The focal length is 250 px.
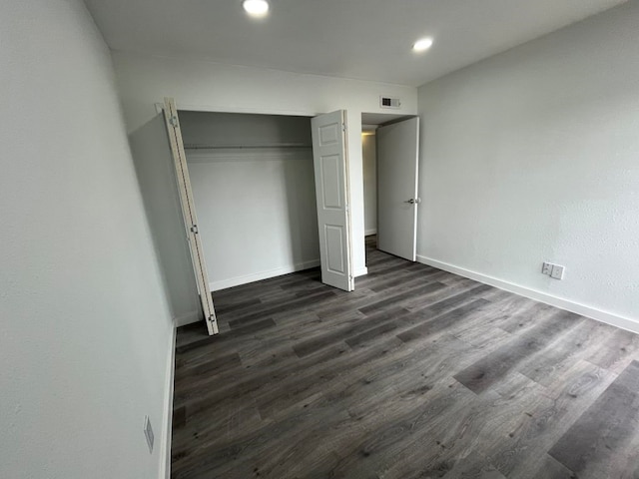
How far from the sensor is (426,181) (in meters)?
3.80

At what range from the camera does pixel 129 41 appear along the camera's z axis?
205 cm

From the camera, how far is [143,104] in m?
2.31

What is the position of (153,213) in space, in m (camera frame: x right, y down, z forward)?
(-1.64, -0.26, 2.51)

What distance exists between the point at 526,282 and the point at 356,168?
241 cm

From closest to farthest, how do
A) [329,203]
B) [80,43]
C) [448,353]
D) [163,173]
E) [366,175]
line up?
[80,43], [448,353], [163,173], [329,203], [366,175]

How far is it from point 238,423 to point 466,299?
2.60m

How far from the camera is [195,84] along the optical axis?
245 centimetres

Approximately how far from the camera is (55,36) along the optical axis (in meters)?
1.06

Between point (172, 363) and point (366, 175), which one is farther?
point (366, 175)

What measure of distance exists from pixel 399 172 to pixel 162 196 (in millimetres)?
3240

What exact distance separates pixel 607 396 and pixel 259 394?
2.33 m

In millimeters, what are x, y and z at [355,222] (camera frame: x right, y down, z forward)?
(512, -245, 3578)

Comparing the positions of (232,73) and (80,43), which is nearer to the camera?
(80,43)

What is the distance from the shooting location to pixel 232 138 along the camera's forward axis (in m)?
3.33

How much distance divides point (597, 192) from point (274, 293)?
11.4 feet

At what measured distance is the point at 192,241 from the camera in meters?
2.33

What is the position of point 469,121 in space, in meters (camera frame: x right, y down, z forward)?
(1.84, -1.45, 3.12)

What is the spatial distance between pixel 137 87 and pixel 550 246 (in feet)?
14.0

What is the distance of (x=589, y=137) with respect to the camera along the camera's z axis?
2252mm

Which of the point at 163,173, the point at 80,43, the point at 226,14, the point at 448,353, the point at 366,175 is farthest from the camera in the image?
the point at 366,175

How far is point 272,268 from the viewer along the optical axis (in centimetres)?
392

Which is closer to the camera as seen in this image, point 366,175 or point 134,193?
point 134,193
